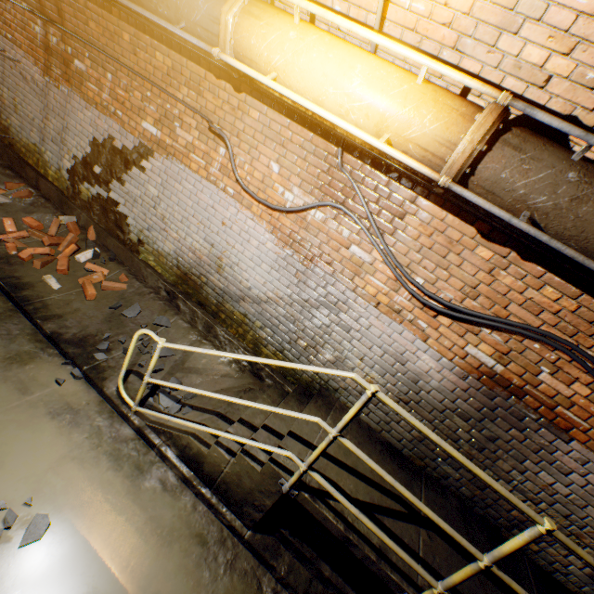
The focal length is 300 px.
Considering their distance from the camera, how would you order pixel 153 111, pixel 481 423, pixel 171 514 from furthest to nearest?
1. pixel 153 111
2. pixel 481 423
3. pixel 171 514

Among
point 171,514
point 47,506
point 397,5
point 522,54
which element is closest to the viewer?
point 522,54

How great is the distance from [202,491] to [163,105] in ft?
15.2

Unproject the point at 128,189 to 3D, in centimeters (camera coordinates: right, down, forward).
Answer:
(-256, -163, 452)

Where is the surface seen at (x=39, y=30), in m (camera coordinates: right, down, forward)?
(-3.95, -4.10, 4.56)

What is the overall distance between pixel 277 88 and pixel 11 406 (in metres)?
3.73

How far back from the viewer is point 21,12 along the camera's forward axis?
4.62 meters

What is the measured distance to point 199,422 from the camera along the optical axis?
3.20 m

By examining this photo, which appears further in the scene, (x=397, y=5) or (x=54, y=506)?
(x=54, y=506)

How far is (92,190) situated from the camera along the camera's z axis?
4.84 meters

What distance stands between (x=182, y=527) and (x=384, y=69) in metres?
4.07

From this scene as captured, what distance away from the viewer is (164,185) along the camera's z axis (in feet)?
13.9

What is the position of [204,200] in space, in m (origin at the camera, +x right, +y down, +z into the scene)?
(-1.24, -1.29, 4.00)

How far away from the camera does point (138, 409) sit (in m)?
3.18

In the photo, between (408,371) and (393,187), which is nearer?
(393,187)

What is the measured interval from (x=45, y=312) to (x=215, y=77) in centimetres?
352

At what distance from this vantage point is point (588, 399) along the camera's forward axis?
2689 millimetres

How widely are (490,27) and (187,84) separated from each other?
10.6 feet

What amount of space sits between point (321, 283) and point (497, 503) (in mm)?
3094

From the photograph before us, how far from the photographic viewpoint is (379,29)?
2.15 metres

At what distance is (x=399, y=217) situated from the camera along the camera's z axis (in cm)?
296

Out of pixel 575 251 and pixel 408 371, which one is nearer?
pixel 575 251

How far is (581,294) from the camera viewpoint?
2449 millimetres
